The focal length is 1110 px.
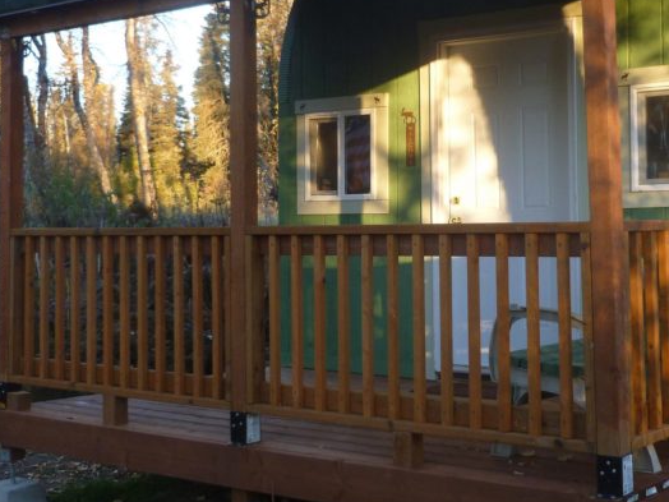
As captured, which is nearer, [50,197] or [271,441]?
[271,441]

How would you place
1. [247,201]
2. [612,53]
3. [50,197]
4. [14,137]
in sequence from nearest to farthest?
[612,53] < [247,201] < [14,137] < [50,197]

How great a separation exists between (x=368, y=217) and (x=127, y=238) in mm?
1821

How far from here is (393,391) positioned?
465 centimetres

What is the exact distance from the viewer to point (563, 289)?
402 cm

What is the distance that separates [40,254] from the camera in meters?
6.28

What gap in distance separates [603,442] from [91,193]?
42.1 feet

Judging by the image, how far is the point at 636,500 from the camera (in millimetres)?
4150

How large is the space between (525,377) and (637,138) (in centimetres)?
170

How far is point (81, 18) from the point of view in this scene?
6.03 metres

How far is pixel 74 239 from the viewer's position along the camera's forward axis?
6.16m

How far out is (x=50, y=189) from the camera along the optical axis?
16.6m

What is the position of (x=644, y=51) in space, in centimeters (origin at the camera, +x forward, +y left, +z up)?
(597, -171, 110)

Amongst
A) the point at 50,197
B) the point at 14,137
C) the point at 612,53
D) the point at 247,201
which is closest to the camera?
the point at 612,53

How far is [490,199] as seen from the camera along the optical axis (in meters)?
6.76

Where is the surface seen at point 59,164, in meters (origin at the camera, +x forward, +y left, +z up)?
(24.73, 5.98, 1.91)

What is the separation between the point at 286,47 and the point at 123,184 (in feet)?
92.2

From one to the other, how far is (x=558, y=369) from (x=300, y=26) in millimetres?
3624

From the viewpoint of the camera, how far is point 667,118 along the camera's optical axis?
5.90 meters

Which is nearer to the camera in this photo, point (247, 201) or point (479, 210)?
point (247, 201)

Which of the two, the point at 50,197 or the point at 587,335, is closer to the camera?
the point at 587,335

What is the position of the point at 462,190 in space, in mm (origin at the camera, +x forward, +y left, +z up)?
(6831, -797, 373)

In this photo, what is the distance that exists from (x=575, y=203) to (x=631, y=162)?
0.50m
